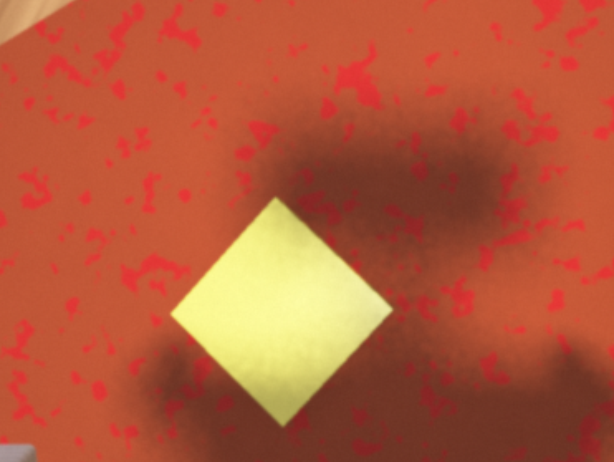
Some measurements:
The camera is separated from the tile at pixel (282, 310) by 9.5 inches.
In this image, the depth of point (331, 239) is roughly 9.5 inches.
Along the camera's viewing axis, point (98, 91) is 10.4 inches out.
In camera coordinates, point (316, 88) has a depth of 9.6 inches.
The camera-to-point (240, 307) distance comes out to 9.6 inches.
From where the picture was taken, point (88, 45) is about 10.4 inches away.
